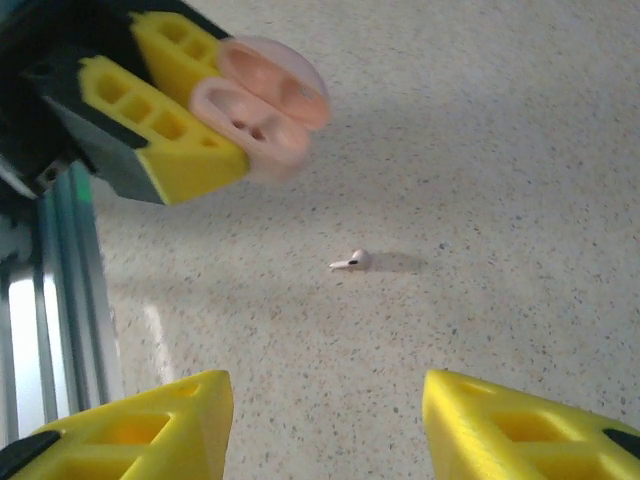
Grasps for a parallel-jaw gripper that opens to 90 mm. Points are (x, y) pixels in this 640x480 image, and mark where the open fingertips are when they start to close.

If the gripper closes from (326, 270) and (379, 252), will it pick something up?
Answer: No

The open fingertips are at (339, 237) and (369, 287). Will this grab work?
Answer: Yes

